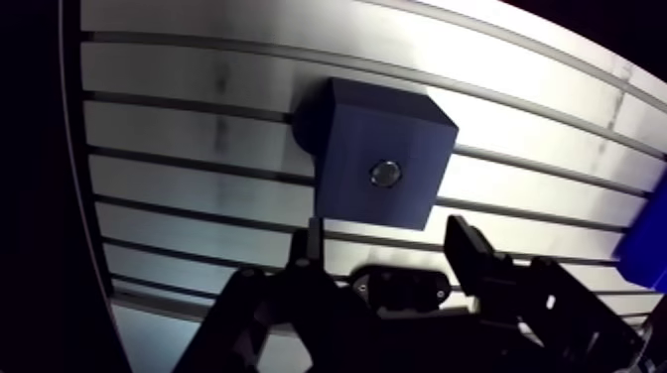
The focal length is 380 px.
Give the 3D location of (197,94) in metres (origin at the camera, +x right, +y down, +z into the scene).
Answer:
(-0.091, -0.072, 0.269)

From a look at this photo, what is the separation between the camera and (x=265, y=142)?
29.0 centimetres

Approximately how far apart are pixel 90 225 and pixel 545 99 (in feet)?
1.41

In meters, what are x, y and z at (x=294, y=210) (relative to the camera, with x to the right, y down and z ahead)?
(-0.021, 0.017, 0.321)

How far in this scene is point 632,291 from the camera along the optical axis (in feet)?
1.32

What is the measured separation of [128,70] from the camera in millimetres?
256

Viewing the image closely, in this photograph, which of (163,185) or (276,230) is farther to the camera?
(276,230)

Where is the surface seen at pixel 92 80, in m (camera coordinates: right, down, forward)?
(-0.182, -0.088, 0.258)

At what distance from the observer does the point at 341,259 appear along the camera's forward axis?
0.35 metres

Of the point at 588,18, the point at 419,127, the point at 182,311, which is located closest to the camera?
the point at 419,127

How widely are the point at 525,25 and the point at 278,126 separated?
0.684ft

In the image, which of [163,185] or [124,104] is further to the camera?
[163,185]

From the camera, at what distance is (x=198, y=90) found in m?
0.27

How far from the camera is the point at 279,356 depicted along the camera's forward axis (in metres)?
0.41

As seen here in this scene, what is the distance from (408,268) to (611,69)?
0.27 m

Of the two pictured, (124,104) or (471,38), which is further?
(124,104)

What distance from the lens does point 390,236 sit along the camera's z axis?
0.34m

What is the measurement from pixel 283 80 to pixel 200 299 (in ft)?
0.80

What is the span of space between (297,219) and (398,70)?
0.489 feet

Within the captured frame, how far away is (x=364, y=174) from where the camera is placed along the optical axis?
8.85 inches

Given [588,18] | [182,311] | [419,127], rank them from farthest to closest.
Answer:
[182,311], [588,18], [419,127]

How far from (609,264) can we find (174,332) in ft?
1.76

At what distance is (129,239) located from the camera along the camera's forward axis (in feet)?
1.11
